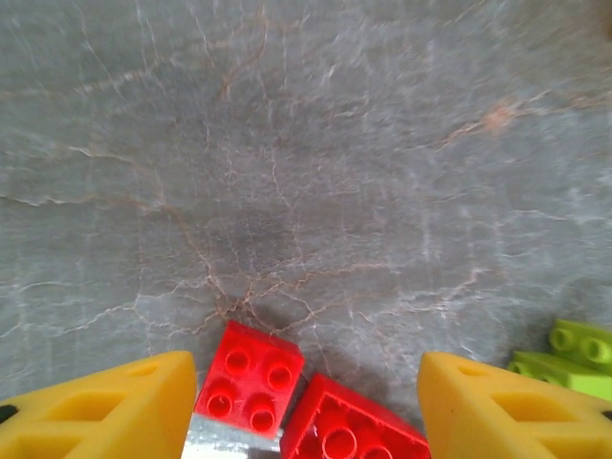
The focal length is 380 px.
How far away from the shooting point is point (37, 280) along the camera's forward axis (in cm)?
14.4

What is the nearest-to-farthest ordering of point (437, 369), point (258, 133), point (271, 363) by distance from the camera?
point (437, 369), point (271, 363), point (258, 133)

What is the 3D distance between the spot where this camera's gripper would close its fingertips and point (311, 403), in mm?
57

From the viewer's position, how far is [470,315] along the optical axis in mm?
169

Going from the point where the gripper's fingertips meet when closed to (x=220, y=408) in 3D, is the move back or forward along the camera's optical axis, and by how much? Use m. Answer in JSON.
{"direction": "forward", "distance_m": 0.039}

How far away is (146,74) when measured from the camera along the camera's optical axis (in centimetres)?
15.3

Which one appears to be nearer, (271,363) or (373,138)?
(271,363)

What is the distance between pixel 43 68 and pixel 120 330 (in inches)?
4.26

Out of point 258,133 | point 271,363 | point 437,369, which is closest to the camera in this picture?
point 437,369

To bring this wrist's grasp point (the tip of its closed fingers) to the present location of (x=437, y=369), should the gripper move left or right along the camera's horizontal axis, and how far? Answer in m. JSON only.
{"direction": "right", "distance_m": 0.029}

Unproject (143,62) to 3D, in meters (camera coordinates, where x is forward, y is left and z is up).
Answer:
(0.153, 0.064, 0.069)

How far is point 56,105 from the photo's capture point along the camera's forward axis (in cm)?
14.8

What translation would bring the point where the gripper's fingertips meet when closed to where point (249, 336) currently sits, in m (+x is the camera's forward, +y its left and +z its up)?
(0.046, 0.021, -0.005)

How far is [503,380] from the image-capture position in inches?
2.92

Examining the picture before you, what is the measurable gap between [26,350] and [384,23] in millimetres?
201

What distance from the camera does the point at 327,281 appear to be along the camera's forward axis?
0.160 meters

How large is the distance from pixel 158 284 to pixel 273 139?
7.6cm

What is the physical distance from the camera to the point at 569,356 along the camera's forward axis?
0.531ft

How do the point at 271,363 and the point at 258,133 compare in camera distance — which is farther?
the point at 258,133

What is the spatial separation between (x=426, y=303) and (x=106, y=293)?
0.440ft

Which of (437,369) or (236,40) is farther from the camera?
(236,40)

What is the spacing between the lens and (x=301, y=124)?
0.161 meters

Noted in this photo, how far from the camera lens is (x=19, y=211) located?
14.4cm

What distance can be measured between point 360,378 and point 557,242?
0.370 ft

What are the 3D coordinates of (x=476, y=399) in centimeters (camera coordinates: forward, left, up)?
(6.7, -3.1, -3.0)

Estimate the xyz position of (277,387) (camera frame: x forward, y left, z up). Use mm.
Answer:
(133, 8, -56)

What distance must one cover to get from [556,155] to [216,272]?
16.6 centimetres
